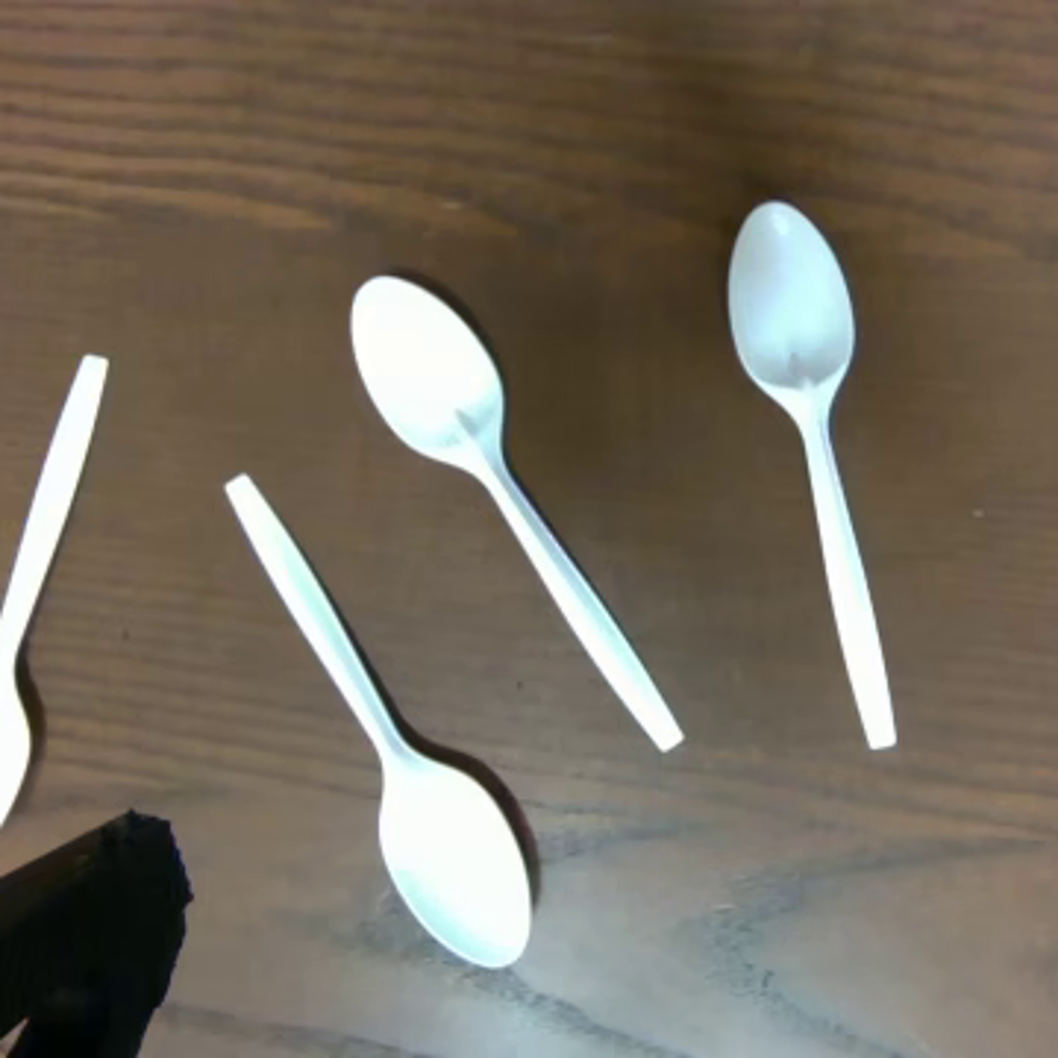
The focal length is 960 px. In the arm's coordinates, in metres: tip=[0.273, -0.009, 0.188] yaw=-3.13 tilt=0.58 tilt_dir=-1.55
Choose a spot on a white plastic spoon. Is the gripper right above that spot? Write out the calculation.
White plastic spoon: pixel (792, 307)
Going straight down, the gripper lands at: (621, 720)
Offset right in the picture ≈ 0.051 m
Offset up in the picture ≈ 0.126 m
Picture right, in the arm's axes = (cos(yaw), sin(yaw)) = (cos(-3.13), sin(-3.13)) = (-1.000, -0.012)
Picture up, in the arm's axes = (-sin(yaw), cos(yaw)) = (0.012, -1.000)
Move = offset right × picture right + offset up × picture up = 0.051 × (-1.000, -0.012) + 0.126 × (0.012, -1.000) = (-0.049, -0.127) m
Goal = tip + move = (0.273, -0.009) + (-0.049, -0.127) = (0.224, -0.136) m
Distance to move = √((-0.049)² + (-0.127)²) = 0.136 m
Lined up (within 0.02 m)? 0.136 ≥ 0.02, so no
